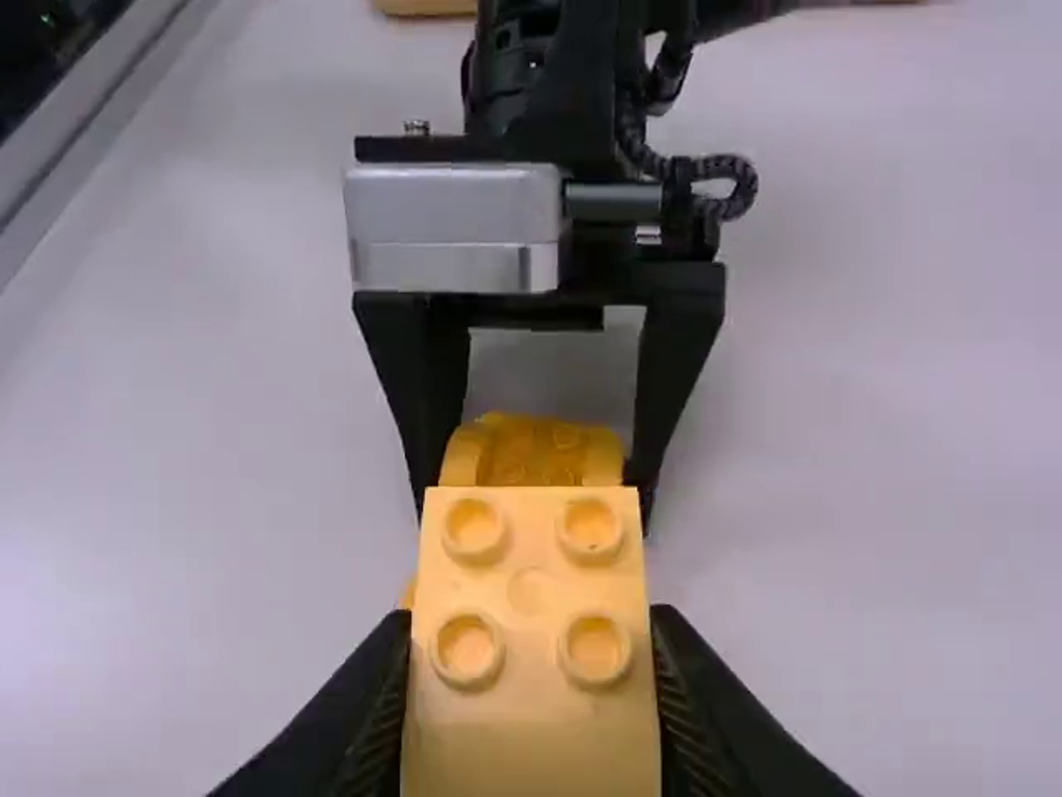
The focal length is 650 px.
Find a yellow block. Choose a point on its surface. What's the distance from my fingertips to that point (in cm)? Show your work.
Where the fingertips would meet: pixel (537, 644), depth ≈ 9.5 cm
Yellow block: pixel (533, 693), depth ≈ 8.1 cm
Ahead = object depth - fingertip depth = 8.1 - 9.5 = -1.4 cm
Right of the fingertips ≈ -0.1 cm
Down from the fingertips ≈ 0.1 cm
Distance = √(ahead² + right² + down²) = √((-1.4)² + (-0.1)² + 0.1²) = 1.4 cm
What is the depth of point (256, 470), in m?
0.243
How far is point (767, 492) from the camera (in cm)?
22.3
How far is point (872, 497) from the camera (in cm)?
21.9
